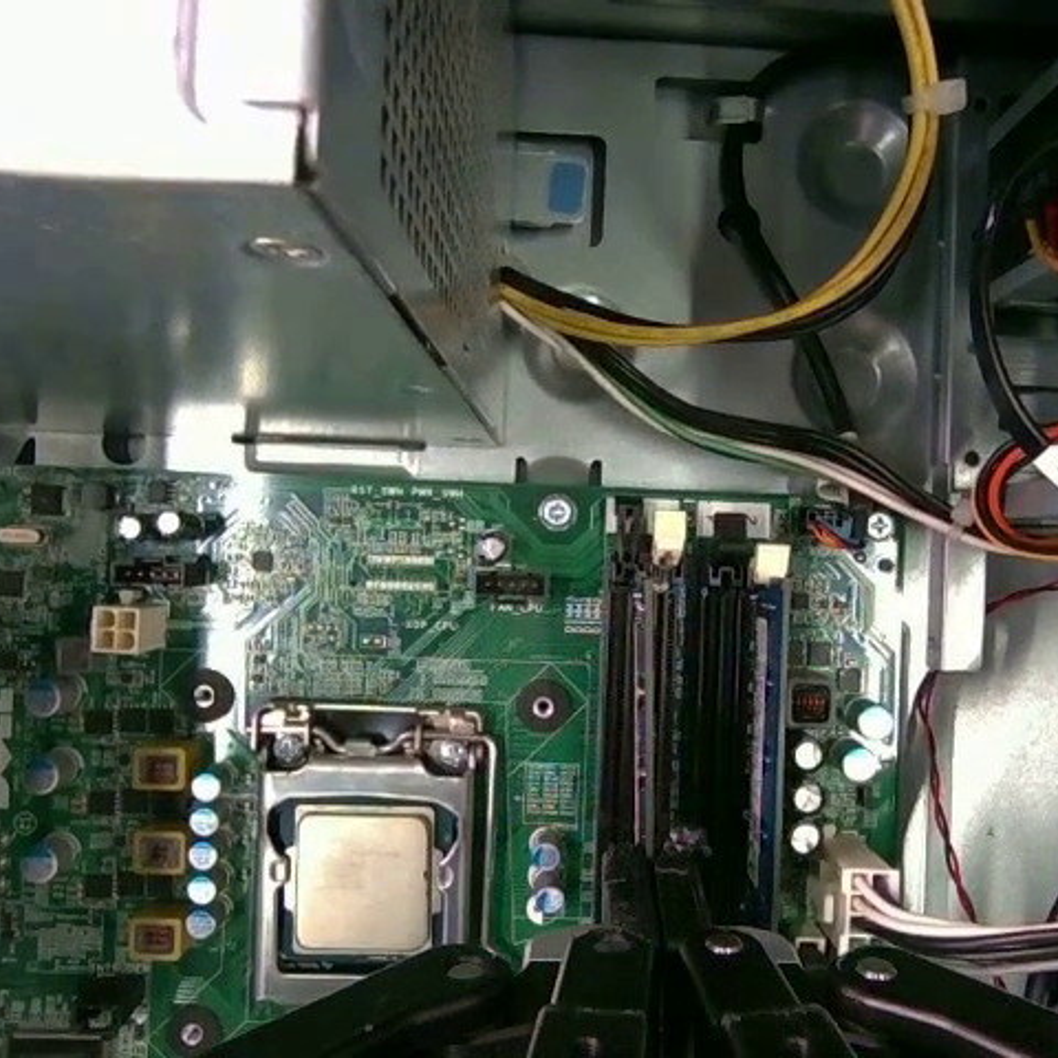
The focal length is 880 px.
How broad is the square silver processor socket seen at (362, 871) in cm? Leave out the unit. 3.0
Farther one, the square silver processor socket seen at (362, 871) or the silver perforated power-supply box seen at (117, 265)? square silver processor socket
